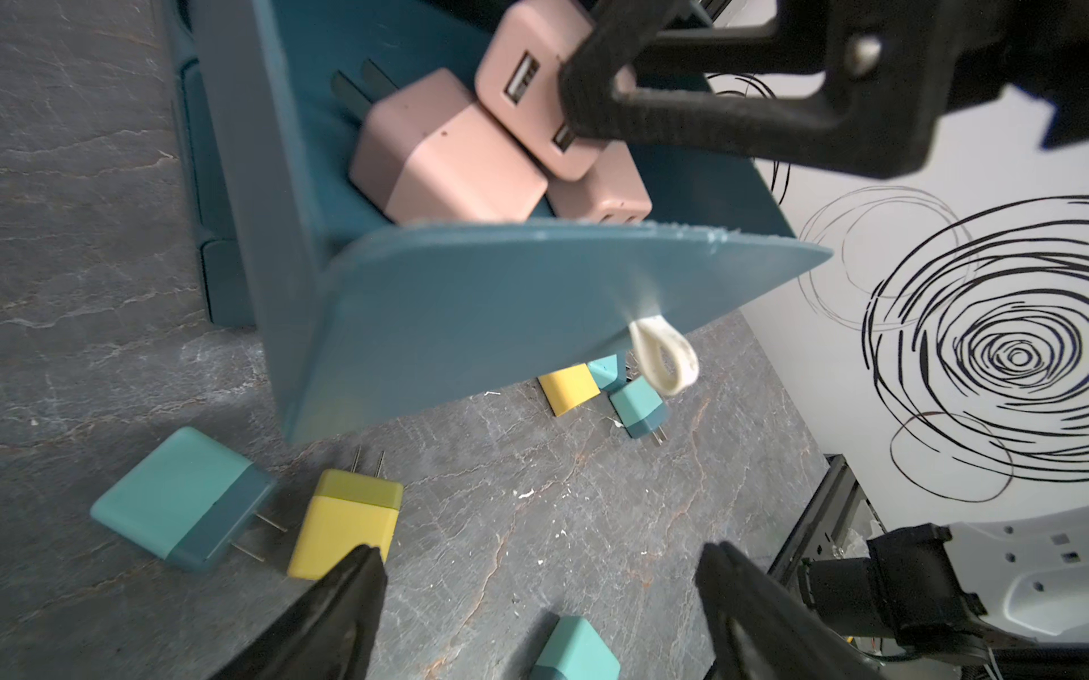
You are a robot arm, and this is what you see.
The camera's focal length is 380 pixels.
| sensor-to-teal plug near [641, 407] distance | 14 inches. |
